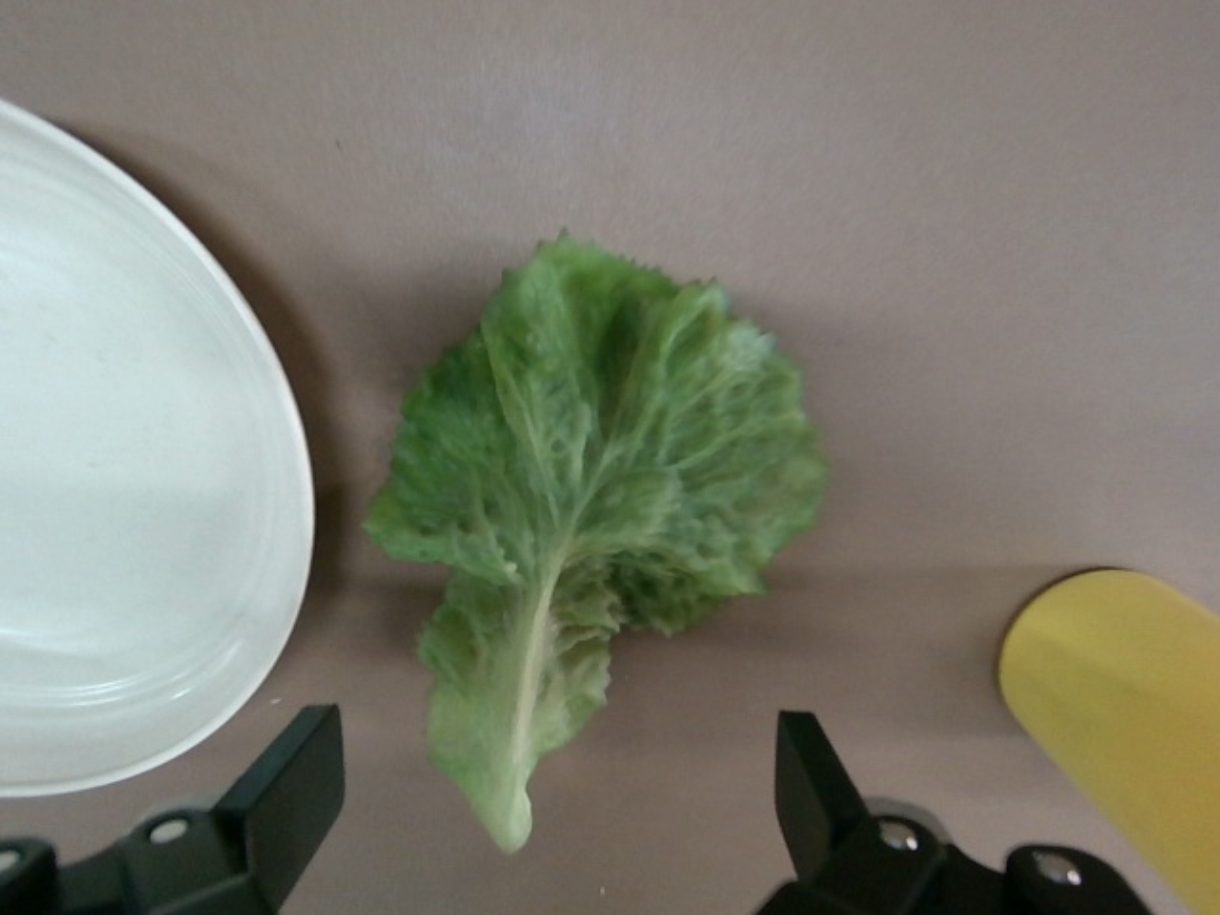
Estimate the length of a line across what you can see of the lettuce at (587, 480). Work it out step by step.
Real size ≈ 13.8 cm
Opposite edges: (422, 657), (739, 319)
Size in the image = √((739 - 422)² + (657 - 319)²) = 463 px
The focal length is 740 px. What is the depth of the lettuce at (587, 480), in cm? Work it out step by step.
Distance from the camera = focal length · real size / size in the image = 740 · 13.8 / 463 = 22.1 cm
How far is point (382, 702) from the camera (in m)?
0.242
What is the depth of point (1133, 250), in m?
0.208
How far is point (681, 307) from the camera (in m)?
0.198
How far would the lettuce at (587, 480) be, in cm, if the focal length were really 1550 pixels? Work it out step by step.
Distance from the camera = focal length · real size / size in the image = 1550 · 13.8 / 463 = 46.2 cm
